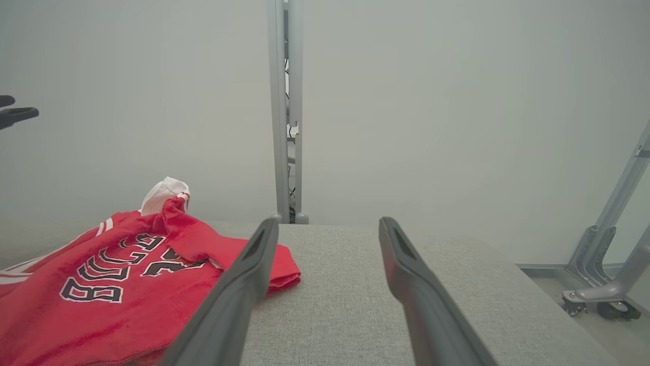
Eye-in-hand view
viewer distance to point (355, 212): 73.7 cm.
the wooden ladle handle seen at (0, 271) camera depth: Not in this picture.
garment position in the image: (102, 305)
